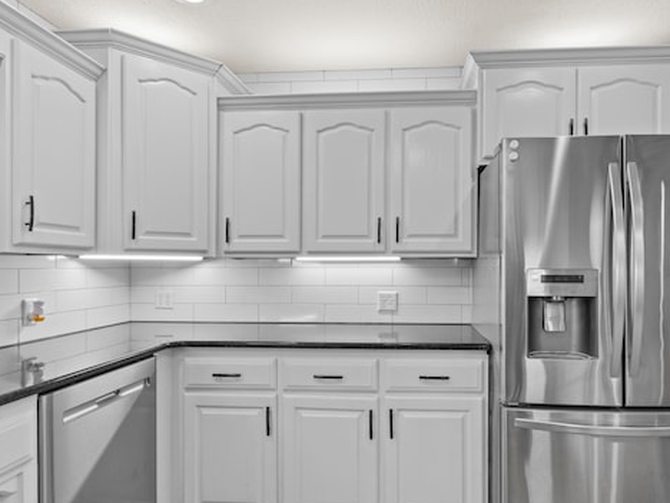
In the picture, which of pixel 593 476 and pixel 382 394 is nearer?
pixel 593 476

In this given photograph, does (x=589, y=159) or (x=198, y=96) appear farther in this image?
(x=198, y=96)

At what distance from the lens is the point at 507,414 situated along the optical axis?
84.5 inches

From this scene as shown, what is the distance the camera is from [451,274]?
3.15 metres

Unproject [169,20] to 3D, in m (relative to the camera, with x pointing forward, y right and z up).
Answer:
(2.77, -0.82, 1.14)

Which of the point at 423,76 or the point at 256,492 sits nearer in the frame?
the point at 256,492

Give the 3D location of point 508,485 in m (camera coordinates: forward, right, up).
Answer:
(2.13, 0.70, -0.94)

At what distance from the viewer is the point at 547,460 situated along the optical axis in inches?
82.8

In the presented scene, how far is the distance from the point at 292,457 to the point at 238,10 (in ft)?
6.95

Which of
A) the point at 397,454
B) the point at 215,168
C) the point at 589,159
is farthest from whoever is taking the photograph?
the point at 215,168

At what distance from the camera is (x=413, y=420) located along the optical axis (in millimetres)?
2469

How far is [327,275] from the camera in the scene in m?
3.25

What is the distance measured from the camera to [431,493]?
96.8 inches

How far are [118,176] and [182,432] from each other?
4.02ft

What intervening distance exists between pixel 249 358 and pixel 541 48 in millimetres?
2234

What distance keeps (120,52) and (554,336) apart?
2295 mm

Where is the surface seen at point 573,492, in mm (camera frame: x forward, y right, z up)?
(2083, 943, -951)

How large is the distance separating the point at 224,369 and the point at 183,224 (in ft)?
2.47

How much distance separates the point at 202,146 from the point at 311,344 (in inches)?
46.3

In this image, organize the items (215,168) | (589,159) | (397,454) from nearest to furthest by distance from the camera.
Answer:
(589,159), (397,454), (215,168)

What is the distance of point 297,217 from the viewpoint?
2871mm

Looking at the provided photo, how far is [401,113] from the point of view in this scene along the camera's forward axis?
9.23 ft

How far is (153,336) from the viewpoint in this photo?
2.79m
